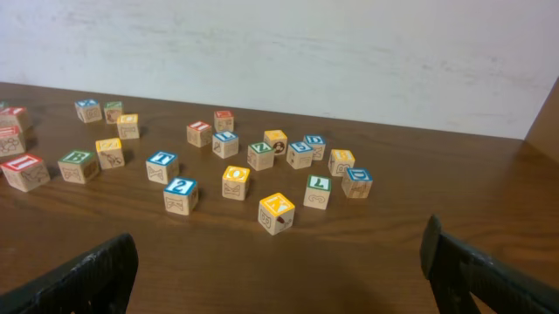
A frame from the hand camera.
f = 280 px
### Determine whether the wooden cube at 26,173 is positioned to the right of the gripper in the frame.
no

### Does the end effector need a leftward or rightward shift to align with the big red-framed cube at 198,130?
left

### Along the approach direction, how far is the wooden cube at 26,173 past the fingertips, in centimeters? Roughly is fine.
approximately 22 centimeters

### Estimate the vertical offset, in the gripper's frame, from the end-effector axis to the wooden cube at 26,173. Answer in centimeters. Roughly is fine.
8 centimeters down

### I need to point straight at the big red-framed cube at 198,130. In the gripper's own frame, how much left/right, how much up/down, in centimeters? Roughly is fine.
13 centimeters to the left, 8 centimeters down

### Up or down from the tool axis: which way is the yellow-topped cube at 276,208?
down

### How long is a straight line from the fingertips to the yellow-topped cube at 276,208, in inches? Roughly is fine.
approximately 9 inches

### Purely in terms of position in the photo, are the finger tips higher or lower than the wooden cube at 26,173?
lower

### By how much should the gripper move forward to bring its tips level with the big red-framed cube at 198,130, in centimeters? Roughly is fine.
approximately 35 centimeters

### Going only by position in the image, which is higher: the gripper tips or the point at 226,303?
the gripper tips

